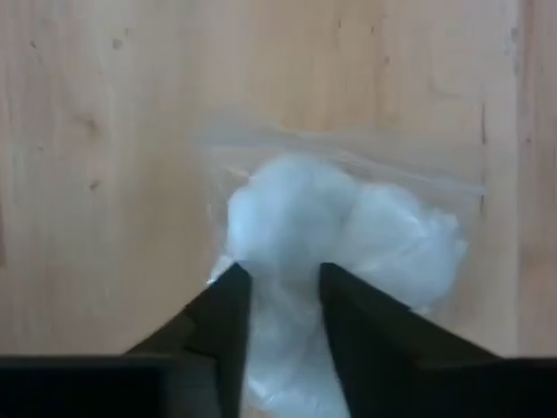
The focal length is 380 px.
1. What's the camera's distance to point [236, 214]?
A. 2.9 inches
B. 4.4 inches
B
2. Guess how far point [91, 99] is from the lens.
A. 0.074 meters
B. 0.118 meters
B
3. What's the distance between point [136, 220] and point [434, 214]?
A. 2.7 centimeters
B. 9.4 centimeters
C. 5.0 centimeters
B
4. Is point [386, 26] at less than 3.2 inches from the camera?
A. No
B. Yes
A
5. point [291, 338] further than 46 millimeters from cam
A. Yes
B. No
A
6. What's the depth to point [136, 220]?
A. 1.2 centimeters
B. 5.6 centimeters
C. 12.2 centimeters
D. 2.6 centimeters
C
